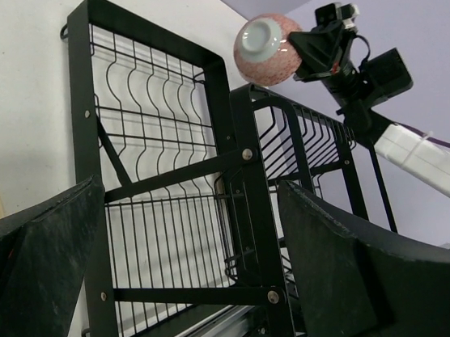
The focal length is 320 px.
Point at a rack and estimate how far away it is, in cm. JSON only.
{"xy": [191, 155], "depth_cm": 53.7}
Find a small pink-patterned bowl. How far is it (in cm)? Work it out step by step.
Pixel: (266, 60)
Edge pixels: (234, 50), (295, 50)
Span in pixels = 295 − 234 = 61 px
True span ≈ 9.1 cm
Distance from the camera = focal length × true span ÷ span in pixels = 320 × 9.1 ÷ 61 = 47.7 cm
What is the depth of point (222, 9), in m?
0.83
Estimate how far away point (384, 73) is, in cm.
49.2
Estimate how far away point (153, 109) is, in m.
0.50
